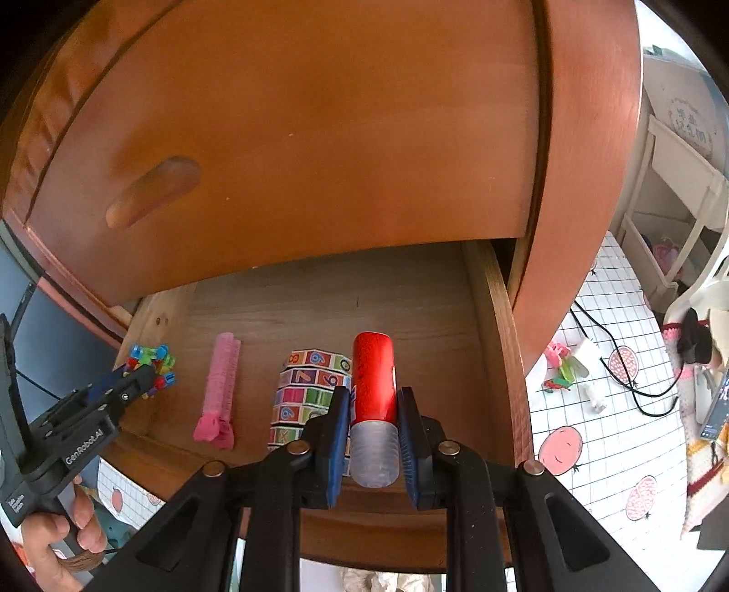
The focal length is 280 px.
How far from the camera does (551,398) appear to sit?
0.290 m

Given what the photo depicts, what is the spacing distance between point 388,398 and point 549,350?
324mm

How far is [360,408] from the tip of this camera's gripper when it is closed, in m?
0.027

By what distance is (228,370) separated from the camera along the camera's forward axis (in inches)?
9.65

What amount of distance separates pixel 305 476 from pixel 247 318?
0.267 m

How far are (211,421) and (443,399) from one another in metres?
0.196

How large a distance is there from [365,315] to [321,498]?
0.690ft

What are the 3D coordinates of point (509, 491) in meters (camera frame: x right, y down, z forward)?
(0.038, 0.047, 0.056)

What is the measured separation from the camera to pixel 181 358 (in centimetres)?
28.8

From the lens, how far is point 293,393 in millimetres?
167

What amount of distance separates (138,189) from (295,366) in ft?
0.494

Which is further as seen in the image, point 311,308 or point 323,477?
point 311,308

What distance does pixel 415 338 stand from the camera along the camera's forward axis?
237 millimetres

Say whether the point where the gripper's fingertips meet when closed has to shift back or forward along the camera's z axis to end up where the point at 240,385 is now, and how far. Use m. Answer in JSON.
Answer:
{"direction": "forward", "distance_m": 0.122}

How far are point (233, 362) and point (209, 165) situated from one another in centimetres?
20.2

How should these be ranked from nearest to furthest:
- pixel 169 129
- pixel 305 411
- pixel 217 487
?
1. pixel 217 487
2. pixel 169 129
3. pixel 305 411

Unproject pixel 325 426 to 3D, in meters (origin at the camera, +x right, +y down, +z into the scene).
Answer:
(-0.013, 0.036, 0.083)

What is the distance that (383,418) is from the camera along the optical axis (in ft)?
0.319

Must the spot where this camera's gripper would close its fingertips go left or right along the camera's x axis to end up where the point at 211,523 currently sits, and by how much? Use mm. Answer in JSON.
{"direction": "left", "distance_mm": 34}

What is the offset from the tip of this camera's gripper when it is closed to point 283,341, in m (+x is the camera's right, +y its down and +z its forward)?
(-0.082, -0.008, 0.142)

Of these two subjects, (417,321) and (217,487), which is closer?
(217,487)

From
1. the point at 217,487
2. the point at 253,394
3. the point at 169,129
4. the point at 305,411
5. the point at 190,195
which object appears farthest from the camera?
the point at 253,394

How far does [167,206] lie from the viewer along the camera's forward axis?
12.1 cm

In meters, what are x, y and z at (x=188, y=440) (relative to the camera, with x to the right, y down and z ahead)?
(-0.182, 0.131, 0.225)

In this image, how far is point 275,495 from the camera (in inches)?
2.02

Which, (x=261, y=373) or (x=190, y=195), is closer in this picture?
(x=190, y=195)

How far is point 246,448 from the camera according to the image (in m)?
0.210
